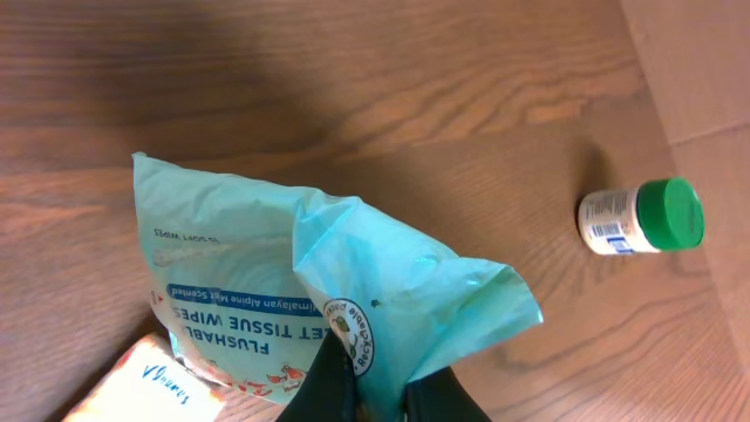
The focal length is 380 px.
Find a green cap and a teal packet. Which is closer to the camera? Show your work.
Green cap: pixel (670, 209), depth ≈ 33.1 cm
Teal packet: pixel (300, 273), depth ≈ 7.4 cm
Depths: 7.4 < 33.1
Closer: teal packet
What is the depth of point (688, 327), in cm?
46.8
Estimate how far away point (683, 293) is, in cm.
47.7
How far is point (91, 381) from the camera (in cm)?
19.5
